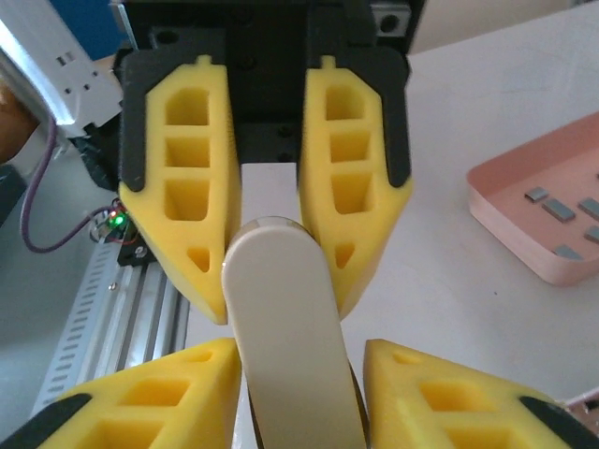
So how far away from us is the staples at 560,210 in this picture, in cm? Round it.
Around 34 cm.
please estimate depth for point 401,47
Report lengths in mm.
Around 131 mm.
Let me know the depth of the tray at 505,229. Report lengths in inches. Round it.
Around 12 in.
